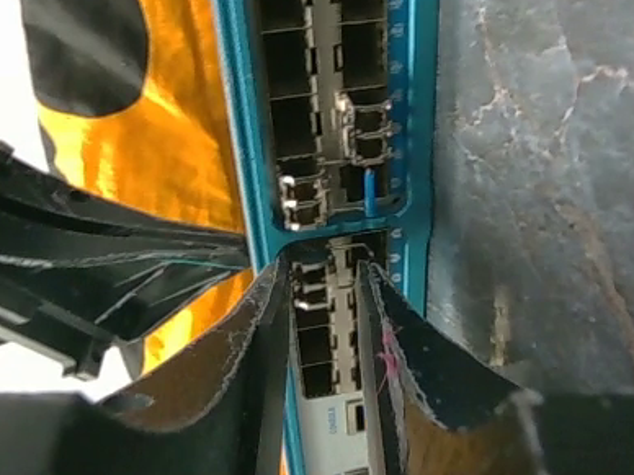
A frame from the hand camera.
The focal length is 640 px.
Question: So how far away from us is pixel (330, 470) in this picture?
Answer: 0.204 meters

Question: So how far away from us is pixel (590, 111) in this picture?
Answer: 0.074 meters

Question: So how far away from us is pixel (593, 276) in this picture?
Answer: 0.080 meters

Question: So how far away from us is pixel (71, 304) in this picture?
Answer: 0.287 meters

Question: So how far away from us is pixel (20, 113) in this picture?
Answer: 0.688 meters

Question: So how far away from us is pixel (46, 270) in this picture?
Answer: 0.279 meters

